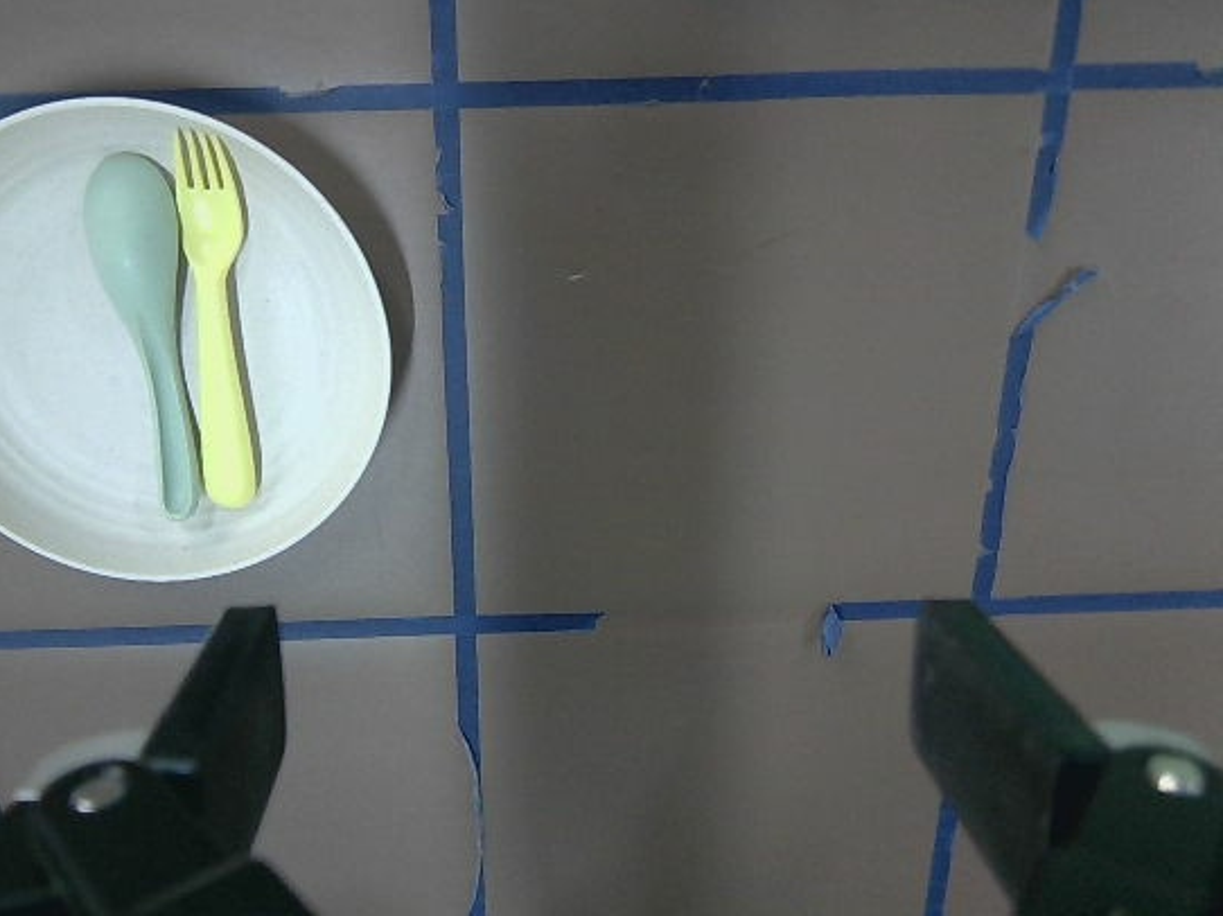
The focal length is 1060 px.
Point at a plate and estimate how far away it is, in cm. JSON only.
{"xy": [3, 362], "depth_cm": 43.6}
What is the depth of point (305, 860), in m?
0.53
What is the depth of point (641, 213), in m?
0.42
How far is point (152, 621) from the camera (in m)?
0.48
